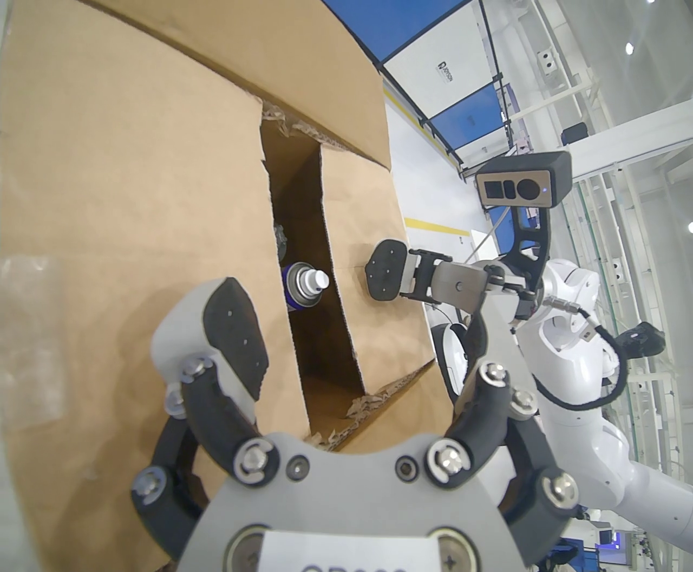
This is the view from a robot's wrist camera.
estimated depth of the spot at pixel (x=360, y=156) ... 27 centimetres
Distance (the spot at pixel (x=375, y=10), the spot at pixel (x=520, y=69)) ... 504 centimetres
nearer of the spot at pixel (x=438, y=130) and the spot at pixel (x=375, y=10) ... The spot at pixel (x=375, y=10)
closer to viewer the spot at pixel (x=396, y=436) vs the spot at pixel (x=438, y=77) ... The spot at pixel (x=396, y=436)
